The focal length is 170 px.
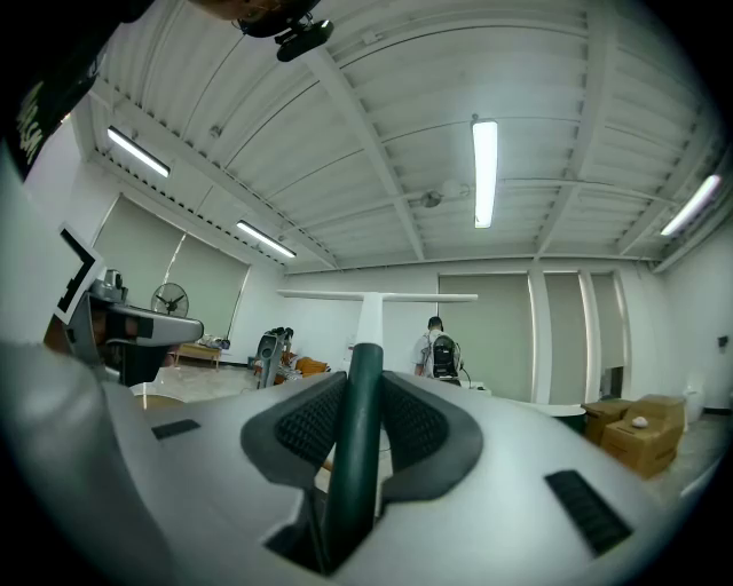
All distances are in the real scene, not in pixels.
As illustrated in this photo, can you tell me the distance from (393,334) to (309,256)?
2519 mm

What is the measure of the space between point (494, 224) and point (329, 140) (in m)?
2.209

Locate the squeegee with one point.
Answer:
(371, 311)

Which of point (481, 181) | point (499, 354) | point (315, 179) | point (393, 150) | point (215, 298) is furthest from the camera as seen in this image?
point (215, 298)

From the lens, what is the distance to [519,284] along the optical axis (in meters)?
2.260

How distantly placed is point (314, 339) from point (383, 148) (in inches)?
135.98

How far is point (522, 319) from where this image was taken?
2089 mm

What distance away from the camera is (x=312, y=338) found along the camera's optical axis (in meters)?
3.534

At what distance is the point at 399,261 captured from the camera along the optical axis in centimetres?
303.7

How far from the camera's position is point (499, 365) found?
6.731 feet

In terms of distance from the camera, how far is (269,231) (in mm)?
2945

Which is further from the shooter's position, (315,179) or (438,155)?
(315,179)

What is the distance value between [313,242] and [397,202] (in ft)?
6.276

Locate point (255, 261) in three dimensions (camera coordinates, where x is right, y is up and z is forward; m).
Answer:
(-2.840, 0.714, 3.882)

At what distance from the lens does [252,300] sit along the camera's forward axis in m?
3.779

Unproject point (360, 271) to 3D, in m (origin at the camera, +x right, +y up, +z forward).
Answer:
(-0.180, 0.377, 3.588)

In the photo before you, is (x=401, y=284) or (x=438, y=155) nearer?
(x=438, y=155)

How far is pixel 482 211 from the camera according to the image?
1.440 m
